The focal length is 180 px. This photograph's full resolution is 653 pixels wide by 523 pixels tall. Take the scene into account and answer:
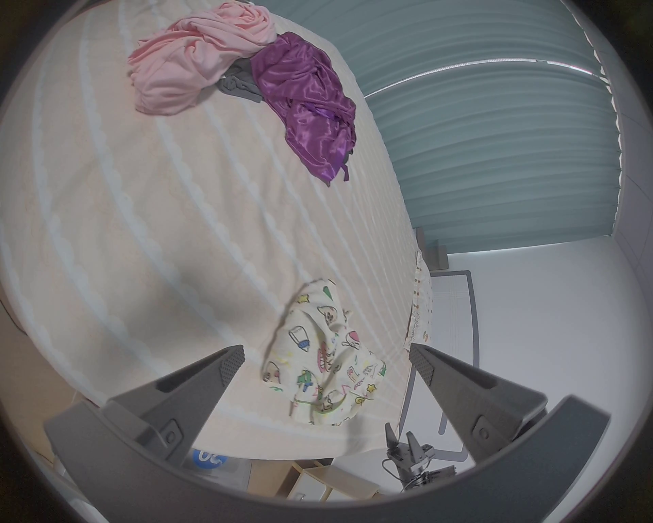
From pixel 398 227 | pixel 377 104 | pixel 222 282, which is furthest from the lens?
pixel 377 104

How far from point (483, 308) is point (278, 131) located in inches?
65.81

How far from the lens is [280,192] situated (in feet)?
0.907

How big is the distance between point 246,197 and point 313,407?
1.169 ft

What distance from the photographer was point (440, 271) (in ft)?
4.949

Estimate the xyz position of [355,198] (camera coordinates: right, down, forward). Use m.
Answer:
(0.088, -0.186, 0.501)

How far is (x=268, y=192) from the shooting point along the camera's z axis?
258mm

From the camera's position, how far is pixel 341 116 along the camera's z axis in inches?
12.64

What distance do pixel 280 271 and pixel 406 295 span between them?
84.7 centimetres

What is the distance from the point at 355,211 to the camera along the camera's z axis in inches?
19.39

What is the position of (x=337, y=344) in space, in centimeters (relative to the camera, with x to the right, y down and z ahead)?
(2.1, 13.5, 27.3)

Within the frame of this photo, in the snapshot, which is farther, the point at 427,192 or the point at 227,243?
the point at 427,192

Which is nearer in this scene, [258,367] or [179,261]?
[179,261]

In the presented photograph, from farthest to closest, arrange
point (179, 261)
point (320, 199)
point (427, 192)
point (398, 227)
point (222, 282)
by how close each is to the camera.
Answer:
1. point (427, 192)
2. point (398, 227)
3. point (320, 199)
4. point (222, 282)
5. point (179, 261)

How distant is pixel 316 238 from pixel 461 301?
1469 mm

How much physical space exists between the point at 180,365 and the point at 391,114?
5.422ft

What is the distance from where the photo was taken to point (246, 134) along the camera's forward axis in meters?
0.225

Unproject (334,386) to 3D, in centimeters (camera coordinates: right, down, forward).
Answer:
(1.6, 20.6, 25.3)

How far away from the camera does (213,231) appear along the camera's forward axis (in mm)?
187

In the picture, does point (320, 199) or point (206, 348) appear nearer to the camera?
point (206, 348)

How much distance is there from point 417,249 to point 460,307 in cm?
59.3

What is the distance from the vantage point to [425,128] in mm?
1005

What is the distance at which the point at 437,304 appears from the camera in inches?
50.38
